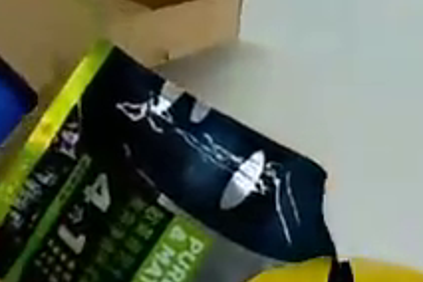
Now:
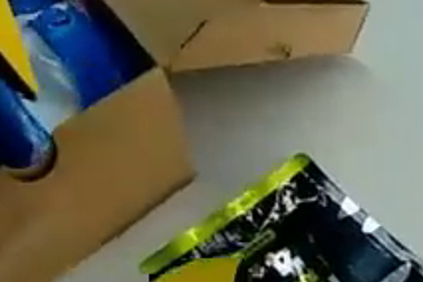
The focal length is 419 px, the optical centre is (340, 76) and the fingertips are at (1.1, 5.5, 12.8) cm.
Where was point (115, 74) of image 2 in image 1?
[21, 117]
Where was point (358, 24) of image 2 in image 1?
[237, 9]
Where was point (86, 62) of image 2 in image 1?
out of view
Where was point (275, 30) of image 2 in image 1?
[154, 37]
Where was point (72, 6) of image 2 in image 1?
out of view
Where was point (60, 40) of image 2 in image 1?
out of view
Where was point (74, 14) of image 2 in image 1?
out of view
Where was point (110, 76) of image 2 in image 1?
[17, 120]
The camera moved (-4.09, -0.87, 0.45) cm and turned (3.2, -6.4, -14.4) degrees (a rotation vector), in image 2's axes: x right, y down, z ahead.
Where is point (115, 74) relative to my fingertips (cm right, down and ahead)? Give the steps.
Match in image 1: (21, 117)
Lens distortion: too large to triangulate
Depth ≈ 21.2 cm
Right of the camera ≈ -12.6 cm
Down from the camera ≈ -0.1 cm
Offset = (right, down, depth) - fingertips = (-12.6, -0.1, 21.2) - (1.1, 5.5, 12.8) = (-13.7, -5.6, 8.4) cm
Between the fingers? no
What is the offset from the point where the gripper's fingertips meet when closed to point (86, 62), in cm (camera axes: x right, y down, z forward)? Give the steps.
Match in image 1: out of view, so can't triangulate
Depth ≈ 20.4 cm
Right of the camera ≈ -14.2 cm
Down from the camera ≈ -0.8 cm
Offset = (right, down, depth) - fingertips = (-14.2, -0.8, 20.4) - (1.1, 5.5, 12.8) = (-15.3, -6.3, 7.6) cm
Between the fingers? no
